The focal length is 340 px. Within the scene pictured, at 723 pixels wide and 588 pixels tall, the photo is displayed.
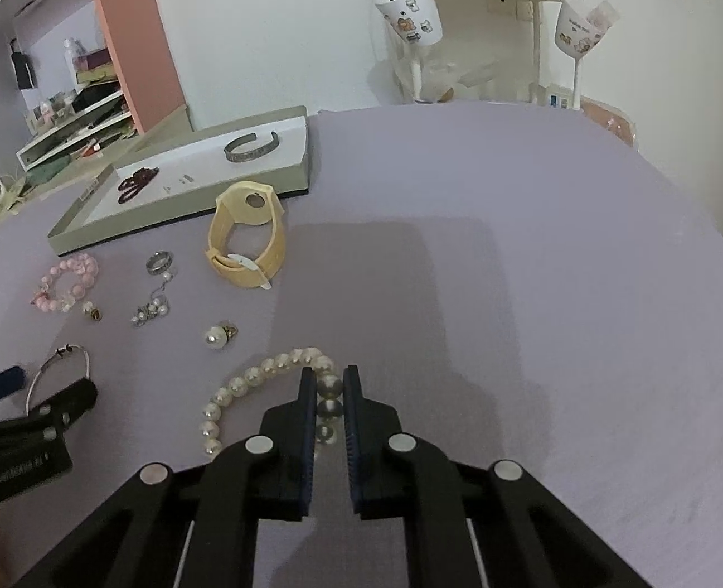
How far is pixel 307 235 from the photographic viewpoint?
0.772ft

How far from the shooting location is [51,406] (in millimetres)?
111

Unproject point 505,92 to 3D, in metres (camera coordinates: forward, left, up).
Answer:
(0.524, -0.280, 0.373)

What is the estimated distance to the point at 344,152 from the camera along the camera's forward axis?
1.066 feet

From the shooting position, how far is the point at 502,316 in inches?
6.91

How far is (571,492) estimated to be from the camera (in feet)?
0.356

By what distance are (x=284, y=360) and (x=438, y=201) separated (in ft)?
0.548

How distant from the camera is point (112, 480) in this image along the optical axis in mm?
120

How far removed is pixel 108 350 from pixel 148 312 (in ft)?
0.126

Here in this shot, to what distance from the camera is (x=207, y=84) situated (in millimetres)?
730

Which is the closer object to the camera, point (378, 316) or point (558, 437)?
point (558, 437)

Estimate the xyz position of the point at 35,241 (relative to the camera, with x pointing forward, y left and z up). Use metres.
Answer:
(0.310, 0.446, 0.073)

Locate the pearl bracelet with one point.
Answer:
(242,392)

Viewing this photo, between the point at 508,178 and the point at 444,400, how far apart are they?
0.217 m

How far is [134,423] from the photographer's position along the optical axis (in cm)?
14.3

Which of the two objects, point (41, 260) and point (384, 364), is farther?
point (41, 260)

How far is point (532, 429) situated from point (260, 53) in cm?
93.0

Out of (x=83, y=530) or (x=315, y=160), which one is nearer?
(x=83, y=530)
